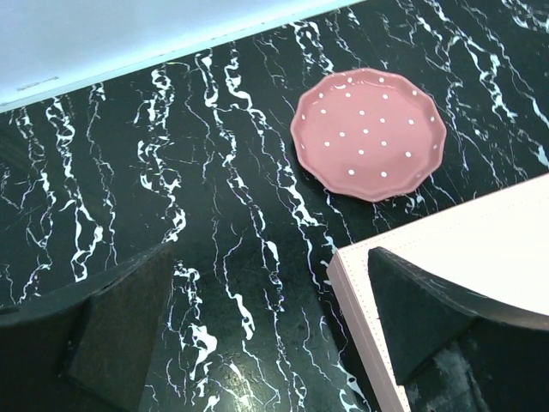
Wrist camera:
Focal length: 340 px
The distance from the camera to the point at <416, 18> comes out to five hundred twenty-one millimetres.
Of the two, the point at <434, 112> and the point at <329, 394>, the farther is the point at <434, 112>.
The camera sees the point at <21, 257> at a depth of four hundred twenty-one millimetres.
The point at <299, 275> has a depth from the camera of three hundred ninety-six millimetres.
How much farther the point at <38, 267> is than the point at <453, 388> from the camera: three hundred thirty-five millimetres.
